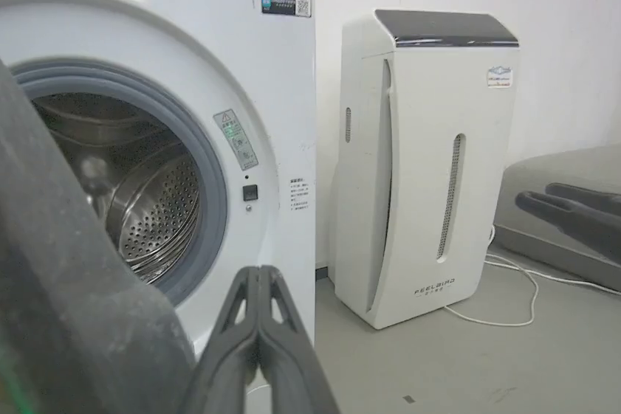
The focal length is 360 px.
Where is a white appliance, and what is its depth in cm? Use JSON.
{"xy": [428, 60], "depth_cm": 68.9}
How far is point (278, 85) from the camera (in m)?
0.444
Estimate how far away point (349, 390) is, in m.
0.794
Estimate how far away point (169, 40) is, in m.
0.397
